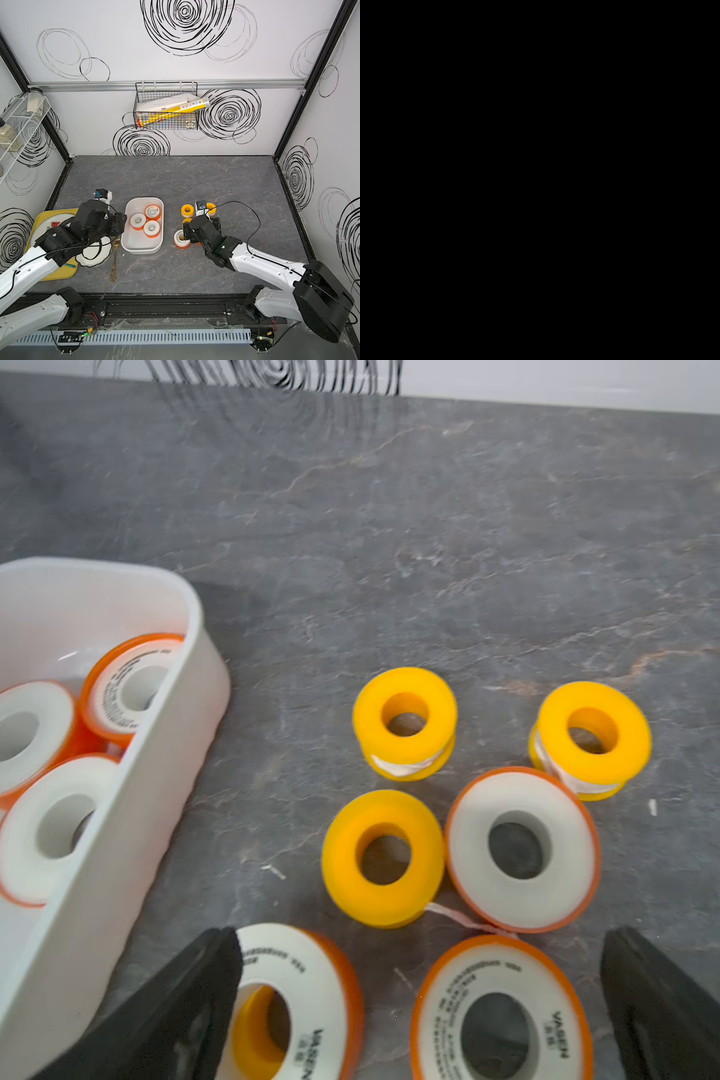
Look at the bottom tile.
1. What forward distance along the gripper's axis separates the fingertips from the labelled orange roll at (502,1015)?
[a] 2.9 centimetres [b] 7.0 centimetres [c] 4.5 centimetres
[c]
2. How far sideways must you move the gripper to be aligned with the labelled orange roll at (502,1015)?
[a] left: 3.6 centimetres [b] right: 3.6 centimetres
[b]
